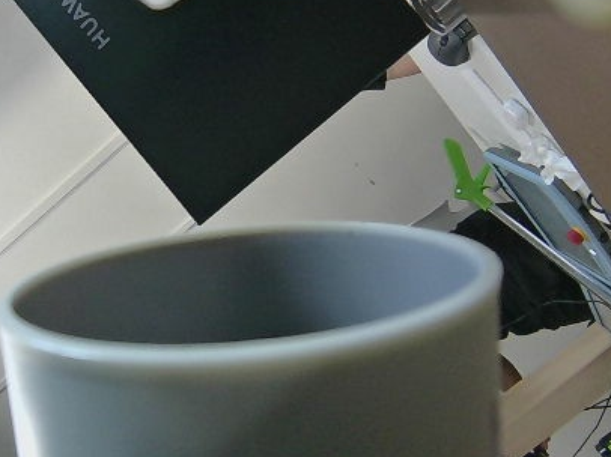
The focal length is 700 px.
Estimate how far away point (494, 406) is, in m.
0.117
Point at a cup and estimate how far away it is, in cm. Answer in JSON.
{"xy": [277, 391], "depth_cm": 9.7}
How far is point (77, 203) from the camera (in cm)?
272.7
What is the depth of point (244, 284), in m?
0.167
